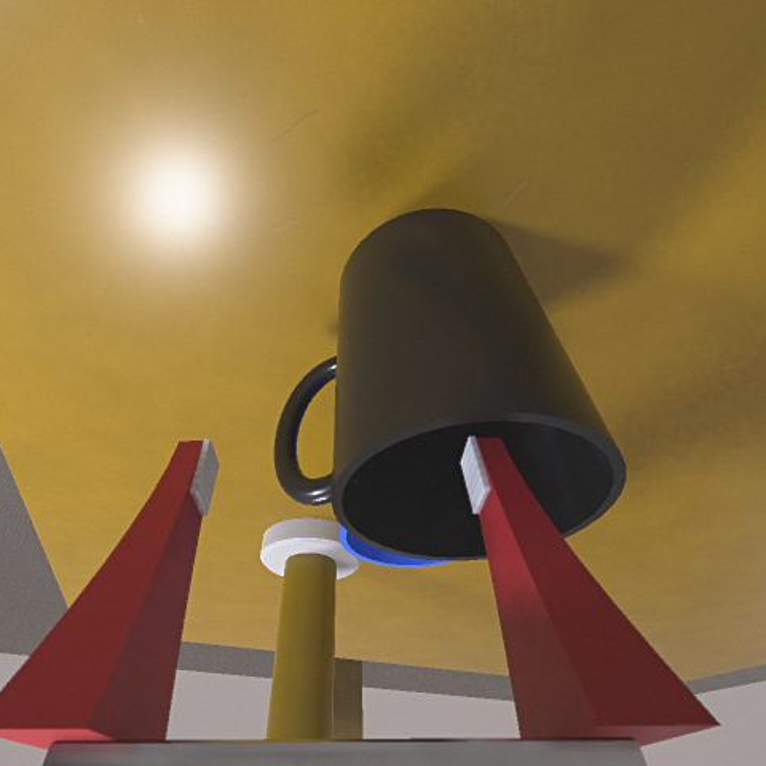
Measured against the claw, the mug seen at (436, 367) lies right.
Relative to the gripper, the point at (192, 157) is on the left.
Measured from the fingertips, the point at (340, 414) is 12 millimeters away.
Looking down the gripper's axis, the fingertips are behind the mug seen at (436, 367) by 5 millimeters.
Projected onto the approach axis, the distance from the fingertips to the point at (192, 157) comes to 99 millimeters.
